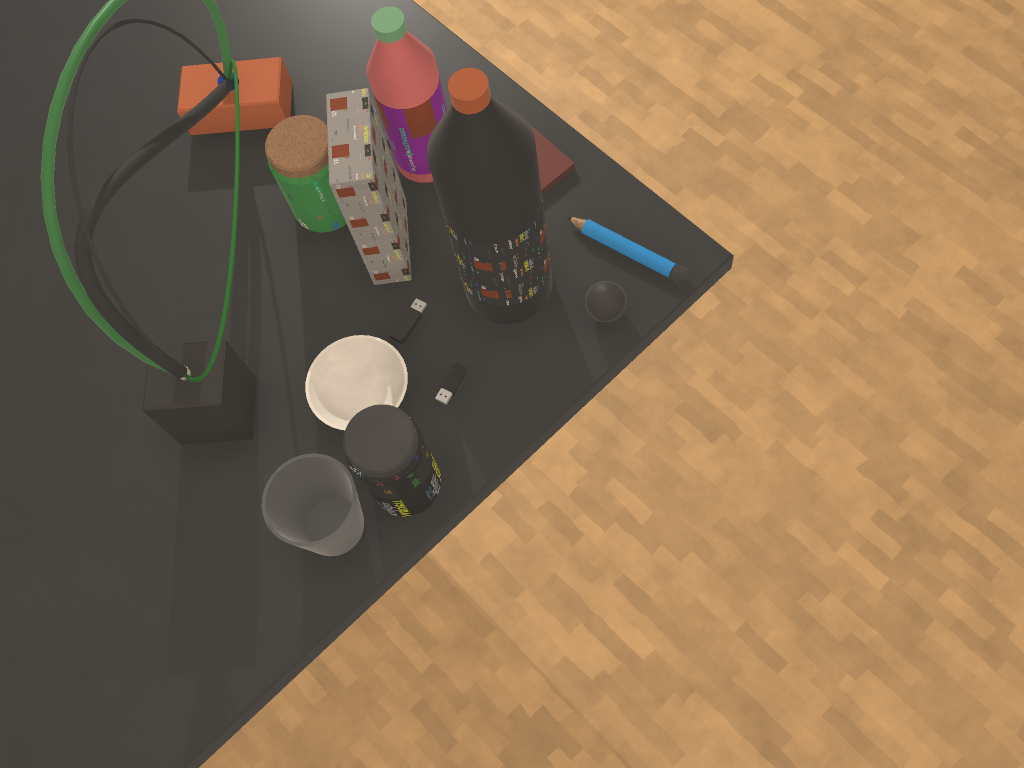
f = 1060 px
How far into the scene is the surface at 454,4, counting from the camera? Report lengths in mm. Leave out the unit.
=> 2066
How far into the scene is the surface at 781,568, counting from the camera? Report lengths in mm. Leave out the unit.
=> 1584
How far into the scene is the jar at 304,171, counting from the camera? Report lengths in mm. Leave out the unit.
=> 1008
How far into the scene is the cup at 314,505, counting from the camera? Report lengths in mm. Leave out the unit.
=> 987
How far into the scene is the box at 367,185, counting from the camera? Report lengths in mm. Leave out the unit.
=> 918
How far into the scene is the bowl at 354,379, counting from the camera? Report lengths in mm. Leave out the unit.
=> 1035
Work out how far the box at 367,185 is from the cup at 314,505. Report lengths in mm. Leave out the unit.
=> 299
